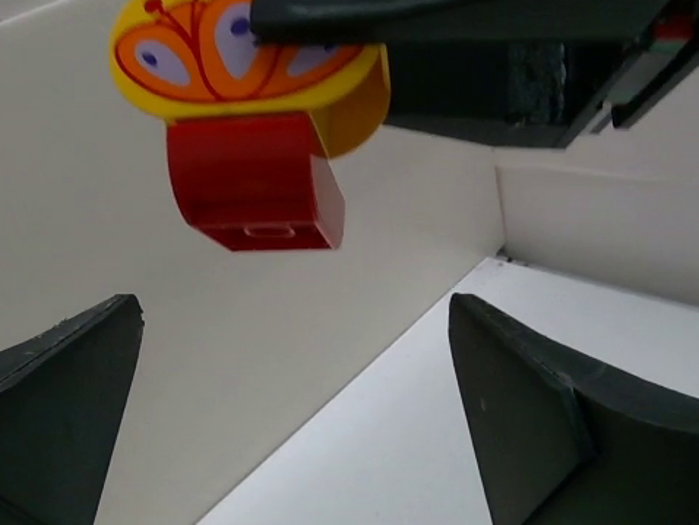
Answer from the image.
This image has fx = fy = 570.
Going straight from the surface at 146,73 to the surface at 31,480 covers 84 mm.
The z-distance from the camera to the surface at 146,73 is 122 mm.
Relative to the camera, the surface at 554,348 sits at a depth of 105 mm.
